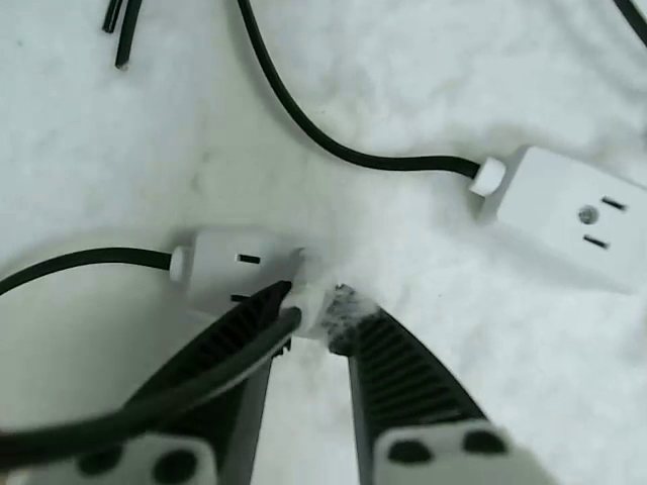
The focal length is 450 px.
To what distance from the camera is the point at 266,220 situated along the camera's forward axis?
0.147m

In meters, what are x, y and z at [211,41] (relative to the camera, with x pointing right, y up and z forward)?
(-0.039, 0.065, 0.149)

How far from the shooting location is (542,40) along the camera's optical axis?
0.144 metres

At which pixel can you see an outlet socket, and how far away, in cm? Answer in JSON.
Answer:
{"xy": [571, 212], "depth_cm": 12.3}

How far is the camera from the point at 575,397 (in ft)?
0.462

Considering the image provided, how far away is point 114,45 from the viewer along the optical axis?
0.150 metres

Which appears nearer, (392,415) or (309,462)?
(392,415)

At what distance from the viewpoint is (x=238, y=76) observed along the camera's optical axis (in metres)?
0.148

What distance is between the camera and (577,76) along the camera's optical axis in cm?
14.4

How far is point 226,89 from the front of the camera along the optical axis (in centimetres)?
14.8

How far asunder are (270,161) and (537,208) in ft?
0.265

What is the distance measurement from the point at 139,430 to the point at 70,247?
0.314 ft

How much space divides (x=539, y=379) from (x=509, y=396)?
11 mm

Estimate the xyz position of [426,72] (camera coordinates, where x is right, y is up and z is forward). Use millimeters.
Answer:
(30, 54, 146)

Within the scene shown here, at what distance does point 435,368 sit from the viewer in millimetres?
99

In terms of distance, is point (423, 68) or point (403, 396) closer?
point (403, 396)

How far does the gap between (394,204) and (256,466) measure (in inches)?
3.68

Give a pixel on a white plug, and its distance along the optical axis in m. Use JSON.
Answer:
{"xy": [228, 268], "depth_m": 0.145}

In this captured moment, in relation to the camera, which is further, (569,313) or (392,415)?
(569,313)
